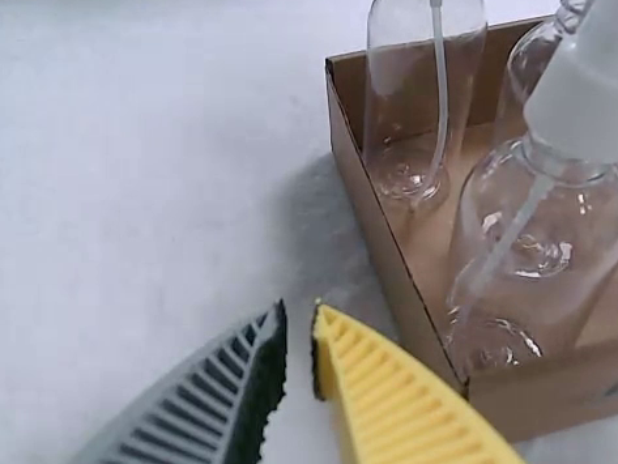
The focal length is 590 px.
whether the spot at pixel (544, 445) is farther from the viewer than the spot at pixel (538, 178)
yes

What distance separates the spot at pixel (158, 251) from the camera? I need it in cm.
27.1 cm

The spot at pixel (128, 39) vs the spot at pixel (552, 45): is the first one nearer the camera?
no

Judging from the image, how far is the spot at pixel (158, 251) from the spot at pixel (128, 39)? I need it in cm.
17.7 cm

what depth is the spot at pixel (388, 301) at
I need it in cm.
24.1 cm

